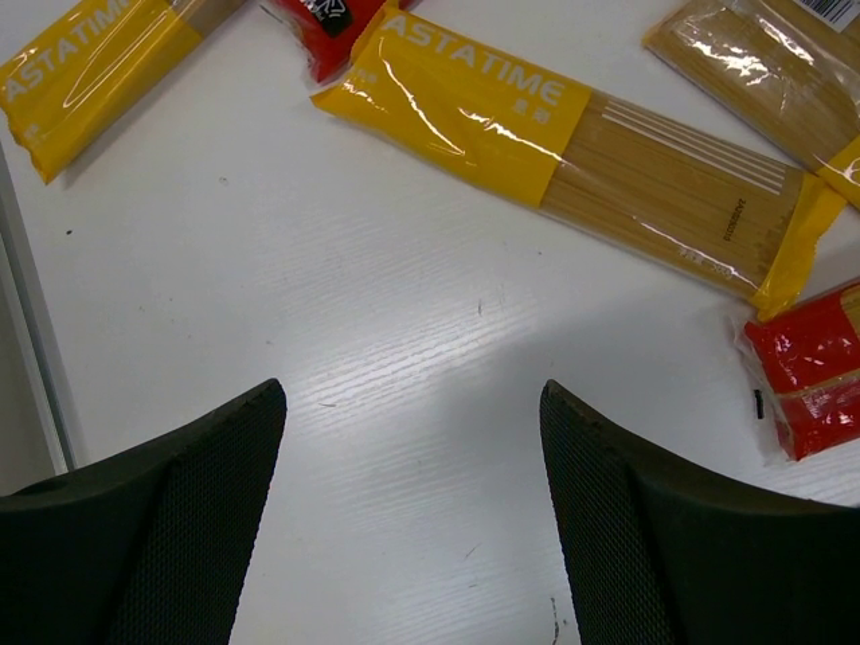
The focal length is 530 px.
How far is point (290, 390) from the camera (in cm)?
34.4
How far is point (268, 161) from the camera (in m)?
0.35
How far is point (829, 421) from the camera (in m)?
0.28
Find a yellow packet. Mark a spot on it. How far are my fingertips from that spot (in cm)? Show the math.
Where the fingertips would meet: pixel (408, 386), depth ≈ 14.9 cm
Yellow packet: pixel (735, 218), depth ≈ 28.8 cm
Forward = object depth - fingertip depth = 28.8 - 14.9 = 13.9 cm
Right of the fingertips ≈ 17.5 cm
Down from the fingertips ≈ -7.7 cm
Distance = √(forward² + right² + down²) = √(13.9² + 17.5² + (-7.7)²) = 23.6 cm
